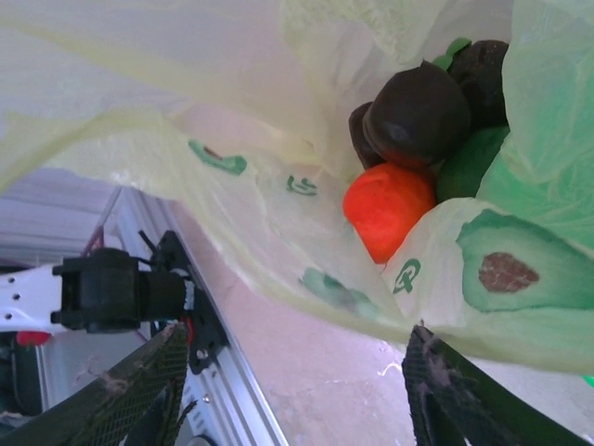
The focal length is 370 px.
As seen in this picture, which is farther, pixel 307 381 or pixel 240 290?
pixel 240 290

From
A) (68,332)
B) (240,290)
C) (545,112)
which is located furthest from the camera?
(68,332)

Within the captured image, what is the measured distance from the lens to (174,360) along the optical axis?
0.08m

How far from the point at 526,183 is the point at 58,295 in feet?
1.33

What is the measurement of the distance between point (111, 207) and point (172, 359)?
68.4 cm

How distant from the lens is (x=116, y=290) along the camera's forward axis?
376 millimetres

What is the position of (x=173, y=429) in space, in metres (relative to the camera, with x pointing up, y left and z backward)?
(-0.047, 0.028, -0.082)

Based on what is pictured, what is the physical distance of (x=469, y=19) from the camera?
29.1 centimetres

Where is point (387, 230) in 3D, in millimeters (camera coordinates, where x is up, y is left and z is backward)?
(-7, -61, -241)

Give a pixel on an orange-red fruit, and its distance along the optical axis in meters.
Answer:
(390, 209), 0.240 meters

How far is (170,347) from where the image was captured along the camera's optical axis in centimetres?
8.0

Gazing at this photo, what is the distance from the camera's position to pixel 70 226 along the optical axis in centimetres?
69.7

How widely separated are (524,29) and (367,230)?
0.475 ft

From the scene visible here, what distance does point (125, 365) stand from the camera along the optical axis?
6.9cm

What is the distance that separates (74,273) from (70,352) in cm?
47.0

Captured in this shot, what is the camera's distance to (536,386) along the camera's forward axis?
8.99 inches

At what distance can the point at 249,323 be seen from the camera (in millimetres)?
404

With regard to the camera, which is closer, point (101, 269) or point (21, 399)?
point (101, 269)
